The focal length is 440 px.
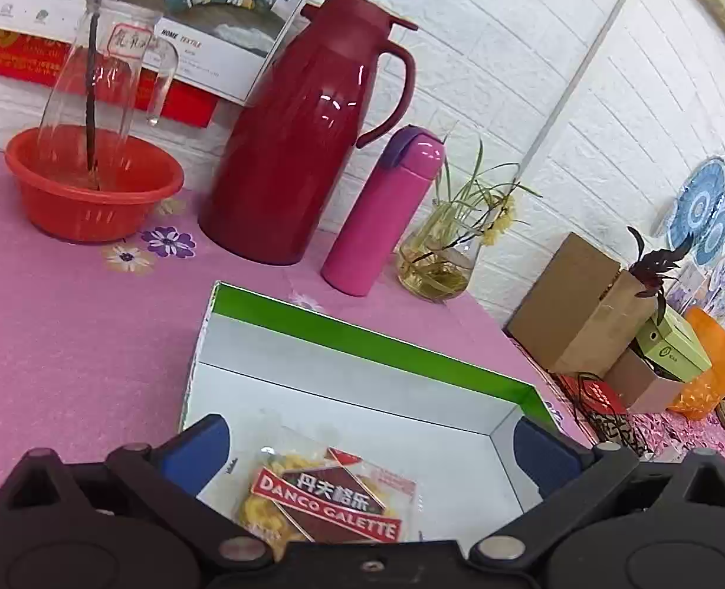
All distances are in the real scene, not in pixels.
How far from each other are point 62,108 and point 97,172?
0.077 metres

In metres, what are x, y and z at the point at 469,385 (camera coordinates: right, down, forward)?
(0.088, 0.074, 0.348)

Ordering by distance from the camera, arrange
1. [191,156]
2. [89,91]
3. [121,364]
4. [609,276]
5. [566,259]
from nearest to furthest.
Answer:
[121,364] → [89,91] → [191,156] → [609,276] → [566,259]

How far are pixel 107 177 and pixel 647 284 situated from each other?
88.3 centimetres

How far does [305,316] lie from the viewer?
0.288 m

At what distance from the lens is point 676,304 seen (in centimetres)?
119.2

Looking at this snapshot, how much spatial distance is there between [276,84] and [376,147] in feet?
0.657

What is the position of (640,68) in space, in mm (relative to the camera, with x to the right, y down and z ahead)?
(516, -434, 623)

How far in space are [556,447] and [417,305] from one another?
0.467 metres

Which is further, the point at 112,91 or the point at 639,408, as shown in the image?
the point at 639,408

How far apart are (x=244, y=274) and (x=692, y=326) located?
4.083 feet

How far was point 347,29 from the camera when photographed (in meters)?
0.385

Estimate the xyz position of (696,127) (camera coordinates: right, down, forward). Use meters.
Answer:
(0.782, -0.408, 0.759)

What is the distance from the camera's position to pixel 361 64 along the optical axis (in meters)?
0.410

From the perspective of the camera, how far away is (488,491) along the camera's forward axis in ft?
1.051

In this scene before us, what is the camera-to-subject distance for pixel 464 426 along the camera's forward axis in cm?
37.2

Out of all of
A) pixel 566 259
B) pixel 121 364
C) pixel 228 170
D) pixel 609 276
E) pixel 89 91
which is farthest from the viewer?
pixel 566 259

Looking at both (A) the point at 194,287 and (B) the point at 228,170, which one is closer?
(A) the point at 194,287

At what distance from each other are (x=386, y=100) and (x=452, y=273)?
249 mm

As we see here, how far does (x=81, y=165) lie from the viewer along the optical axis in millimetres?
346

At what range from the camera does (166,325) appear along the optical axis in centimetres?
31.3

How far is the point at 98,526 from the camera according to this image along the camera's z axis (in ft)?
0.173

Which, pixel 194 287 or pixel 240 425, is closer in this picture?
pixel 240 425
